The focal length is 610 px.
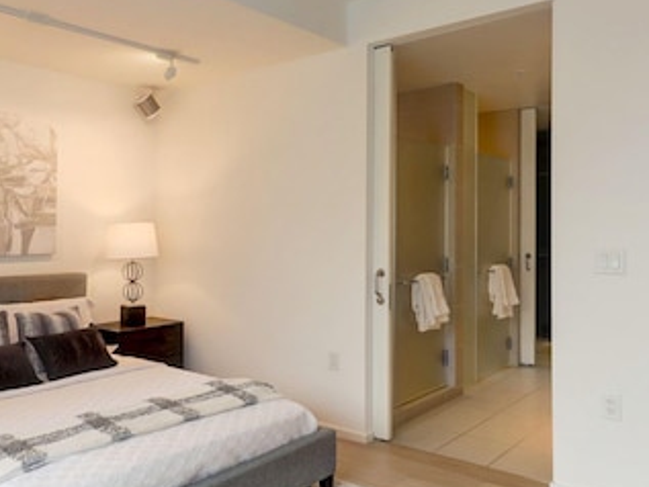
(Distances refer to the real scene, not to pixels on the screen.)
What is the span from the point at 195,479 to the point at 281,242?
2089 mm

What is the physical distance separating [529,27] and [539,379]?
331 cm

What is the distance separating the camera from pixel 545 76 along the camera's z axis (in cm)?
514

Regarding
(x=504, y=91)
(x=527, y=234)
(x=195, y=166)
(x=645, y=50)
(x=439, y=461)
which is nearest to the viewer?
(x=645, y=50)

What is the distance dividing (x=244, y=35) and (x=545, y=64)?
2.40m

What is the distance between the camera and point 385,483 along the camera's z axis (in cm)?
323

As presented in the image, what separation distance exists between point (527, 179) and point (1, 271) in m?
5.11

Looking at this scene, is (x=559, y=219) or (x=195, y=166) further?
(x=195, y=166)

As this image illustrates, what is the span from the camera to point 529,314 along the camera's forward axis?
6589 millimetres

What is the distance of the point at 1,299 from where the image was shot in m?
3.64

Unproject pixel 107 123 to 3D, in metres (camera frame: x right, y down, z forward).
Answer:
(-1.66, -0.91, 4.47)

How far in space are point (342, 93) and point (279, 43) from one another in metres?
0.50

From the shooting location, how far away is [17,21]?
311cm

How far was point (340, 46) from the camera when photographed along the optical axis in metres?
3.87

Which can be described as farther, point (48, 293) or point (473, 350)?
point (473, 350)

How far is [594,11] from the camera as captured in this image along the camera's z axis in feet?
10.2

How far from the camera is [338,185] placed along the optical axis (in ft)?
12.9

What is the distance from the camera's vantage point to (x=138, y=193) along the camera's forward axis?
474 cm

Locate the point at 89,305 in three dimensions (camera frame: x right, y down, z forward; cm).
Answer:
(-155, 41, 385)

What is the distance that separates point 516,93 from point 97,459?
4.90 meters

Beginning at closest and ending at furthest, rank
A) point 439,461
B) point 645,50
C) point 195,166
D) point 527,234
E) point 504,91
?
point 645,50, point 439,461, point 195,166, point 504,91, point 527,234

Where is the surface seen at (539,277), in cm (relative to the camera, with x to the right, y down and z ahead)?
(243, 39, 744)
